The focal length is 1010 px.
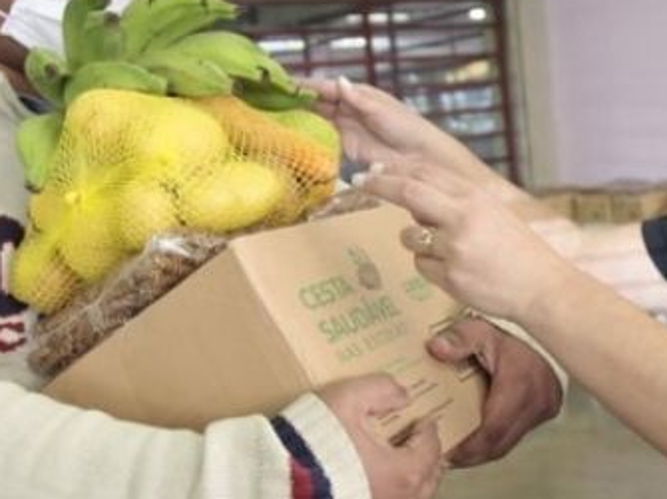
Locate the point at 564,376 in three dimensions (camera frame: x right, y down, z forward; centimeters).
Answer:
(28, 16, 121)

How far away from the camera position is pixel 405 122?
56.6 inches

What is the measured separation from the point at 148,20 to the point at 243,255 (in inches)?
11.3

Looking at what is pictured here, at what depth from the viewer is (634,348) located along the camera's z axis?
915 mm

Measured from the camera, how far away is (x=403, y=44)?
23.2 feet

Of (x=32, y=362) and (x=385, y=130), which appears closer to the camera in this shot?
(x=32, y=362)

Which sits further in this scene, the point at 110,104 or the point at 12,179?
the point at 12,179

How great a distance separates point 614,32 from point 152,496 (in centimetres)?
674

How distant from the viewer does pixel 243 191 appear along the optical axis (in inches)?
33.7

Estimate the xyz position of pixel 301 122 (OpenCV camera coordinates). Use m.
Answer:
(-0.03, -0.13, 1.02)

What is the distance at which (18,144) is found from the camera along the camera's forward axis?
0.92 metres

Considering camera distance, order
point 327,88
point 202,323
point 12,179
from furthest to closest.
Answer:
point 327,88, point 12,179, point 202,323

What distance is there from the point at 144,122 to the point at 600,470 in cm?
346

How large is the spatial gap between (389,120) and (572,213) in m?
5.21

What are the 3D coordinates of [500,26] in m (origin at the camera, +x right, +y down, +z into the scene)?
(1.24, -1.65, 7.39)

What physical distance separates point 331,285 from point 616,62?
21.4 ft

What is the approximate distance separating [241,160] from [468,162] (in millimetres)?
698

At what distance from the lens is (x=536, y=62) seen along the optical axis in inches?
290

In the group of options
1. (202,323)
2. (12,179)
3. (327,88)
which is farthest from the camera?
(327,88)

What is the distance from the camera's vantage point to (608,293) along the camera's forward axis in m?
0.94

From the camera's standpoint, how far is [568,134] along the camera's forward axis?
740cm

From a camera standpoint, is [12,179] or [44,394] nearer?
[44,394]

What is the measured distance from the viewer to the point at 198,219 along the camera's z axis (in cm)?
83
